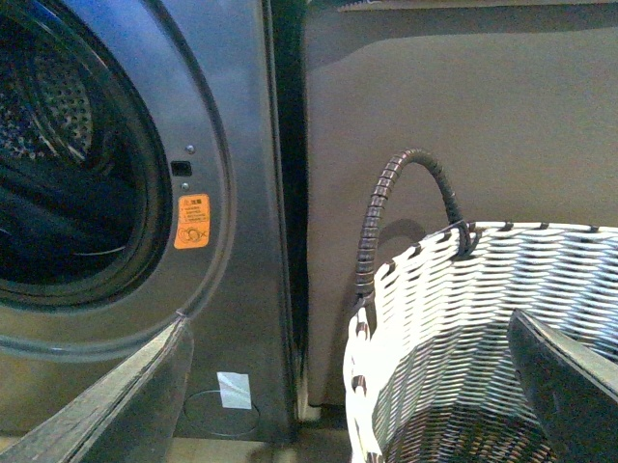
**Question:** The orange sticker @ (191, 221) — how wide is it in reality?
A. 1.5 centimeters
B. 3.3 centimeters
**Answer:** B. 3.3 centimeters

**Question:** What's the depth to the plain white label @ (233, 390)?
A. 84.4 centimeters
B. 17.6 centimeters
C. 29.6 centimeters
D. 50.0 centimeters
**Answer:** D. 50.0 centimeters

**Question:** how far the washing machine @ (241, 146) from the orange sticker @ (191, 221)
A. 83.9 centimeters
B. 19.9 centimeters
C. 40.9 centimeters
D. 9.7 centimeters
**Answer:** D. 9.7 centimeters

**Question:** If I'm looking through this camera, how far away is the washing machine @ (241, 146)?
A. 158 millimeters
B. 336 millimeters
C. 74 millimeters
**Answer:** B. 336 millimeters

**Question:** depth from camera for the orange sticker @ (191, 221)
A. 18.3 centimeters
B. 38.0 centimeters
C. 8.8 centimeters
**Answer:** B. 38.0 centimeters

